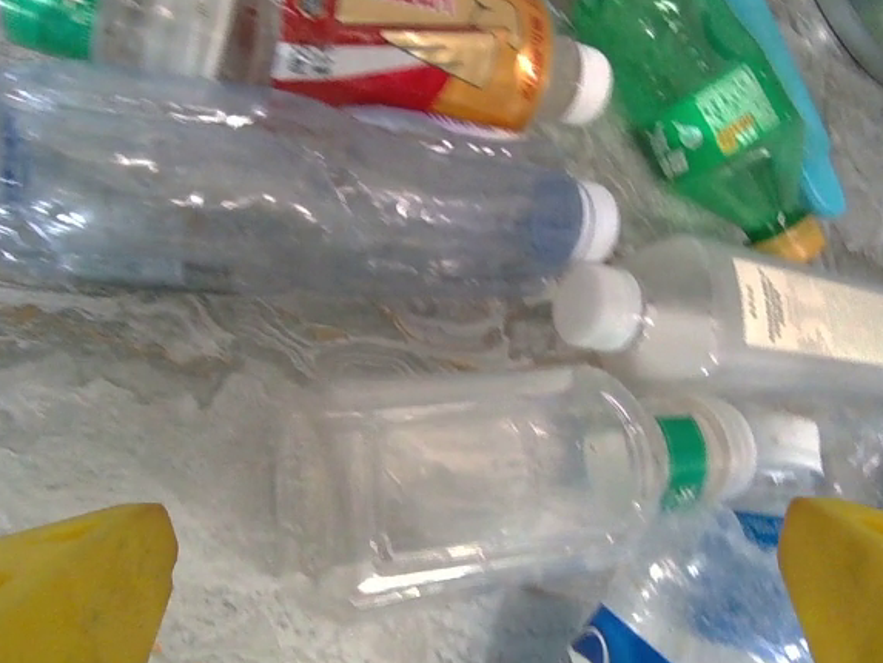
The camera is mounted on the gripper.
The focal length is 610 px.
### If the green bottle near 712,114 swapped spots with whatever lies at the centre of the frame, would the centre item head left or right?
right

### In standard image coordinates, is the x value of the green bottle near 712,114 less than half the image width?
no

